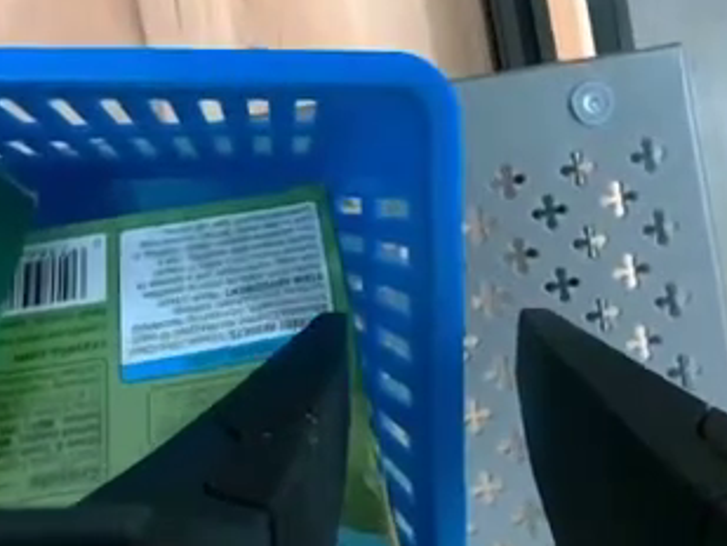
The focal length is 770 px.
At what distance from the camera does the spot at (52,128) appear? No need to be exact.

0.12 m.

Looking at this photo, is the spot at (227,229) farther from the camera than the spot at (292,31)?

No.

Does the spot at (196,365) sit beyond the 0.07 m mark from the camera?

Yes.

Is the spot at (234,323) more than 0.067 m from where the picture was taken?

Yes.

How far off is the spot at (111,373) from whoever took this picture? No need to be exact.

0.12 m.

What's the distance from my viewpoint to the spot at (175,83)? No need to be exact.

0.10 m.

